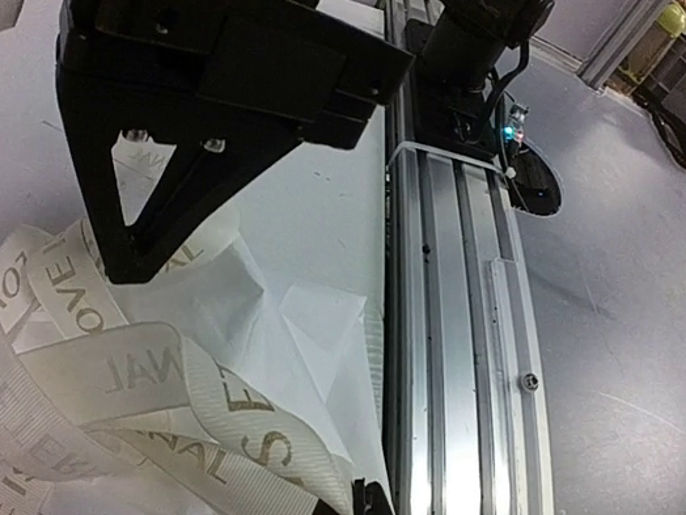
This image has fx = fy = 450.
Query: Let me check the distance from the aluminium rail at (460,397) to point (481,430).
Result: Around 2.1cm.
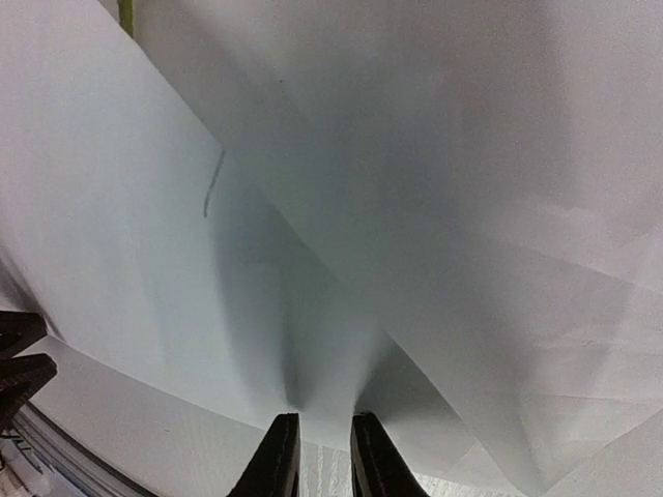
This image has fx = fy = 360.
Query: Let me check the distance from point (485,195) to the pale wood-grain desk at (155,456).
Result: Around 21.2cm.
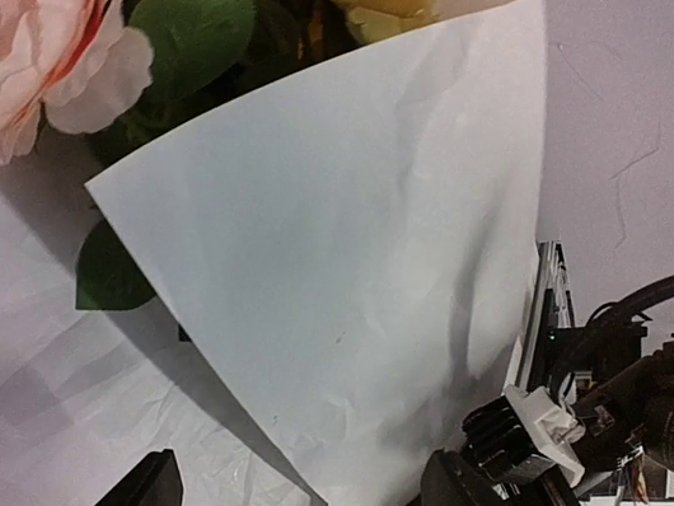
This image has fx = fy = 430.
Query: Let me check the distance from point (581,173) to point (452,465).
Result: Around 60.2cm.
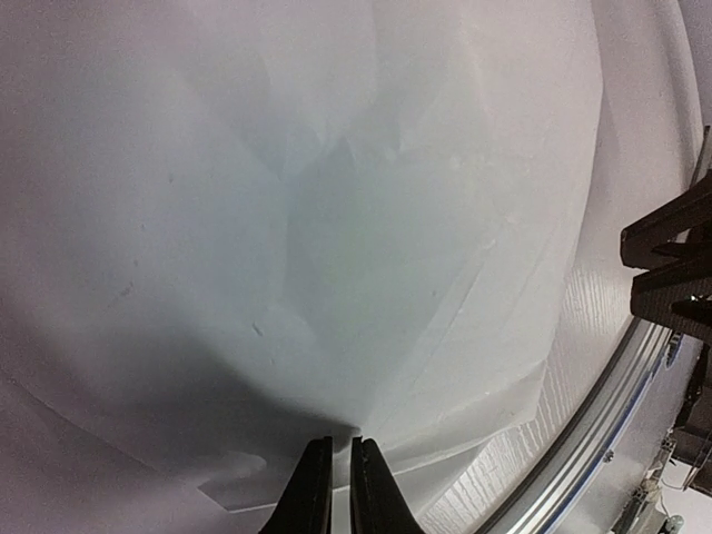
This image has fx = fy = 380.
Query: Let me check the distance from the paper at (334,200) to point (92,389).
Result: Around 7.5cm.
